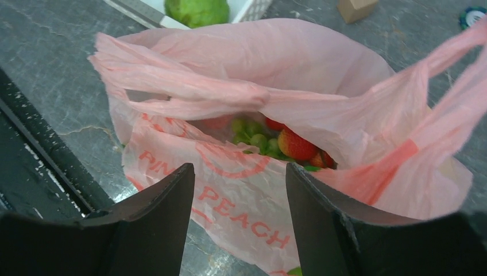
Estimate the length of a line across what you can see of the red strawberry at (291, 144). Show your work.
Physical span ≈ 3.9 cm
Endpoints: (278, 136), (311, 157)
Span in the image = √((311 − 278)² + (157 − 136)²) = 39 px
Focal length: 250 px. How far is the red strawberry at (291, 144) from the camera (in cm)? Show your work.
Depth = focal length × physical span / span in the image = 250 × 3.9 / 39 = 25.0 cm
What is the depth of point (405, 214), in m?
0.143
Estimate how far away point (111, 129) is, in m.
0.307
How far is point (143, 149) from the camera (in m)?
0.237
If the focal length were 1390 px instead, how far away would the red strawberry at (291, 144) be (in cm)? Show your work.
Depth = focal length × physical span / span in the image = 1390 × 3.9 / 39 = 139.0 cm
